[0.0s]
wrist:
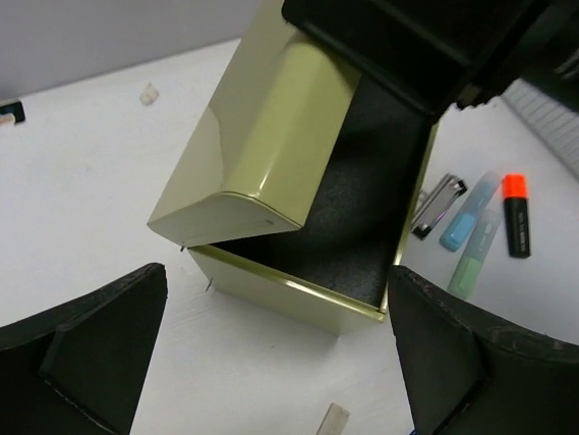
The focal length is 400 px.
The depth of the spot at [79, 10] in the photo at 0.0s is 44 centimeters.
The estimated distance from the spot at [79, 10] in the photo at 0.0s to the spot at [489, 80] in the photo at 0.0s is 45 centimeters.
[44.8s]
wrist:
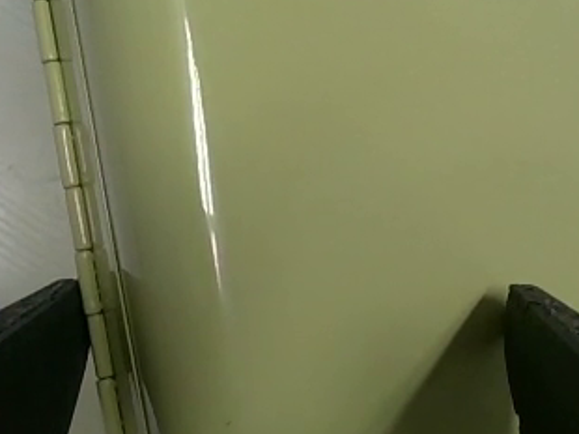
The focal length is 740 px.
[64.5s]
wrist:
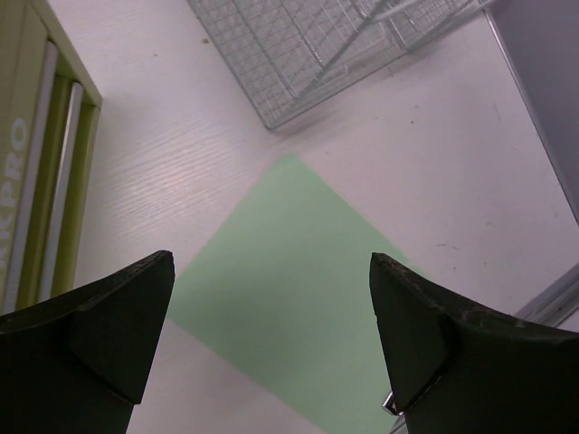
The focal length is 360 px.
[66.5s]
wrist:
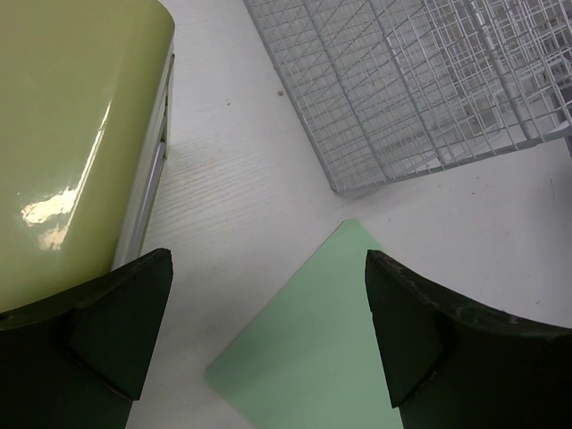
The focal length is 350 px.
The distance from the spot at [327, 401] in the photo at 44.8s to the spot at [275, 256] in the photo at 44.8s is 3 centimeters.
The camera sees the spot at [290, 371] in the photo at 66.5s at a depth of 34 centimeters.
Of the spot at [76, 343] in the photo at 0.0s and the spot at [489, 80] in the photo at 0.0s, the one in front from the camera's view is the spot at [76, 343] in the photo at 0.0s.
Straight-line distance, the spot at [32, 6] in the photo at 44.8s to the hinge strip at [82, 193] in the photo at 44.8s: 4 centimeters.
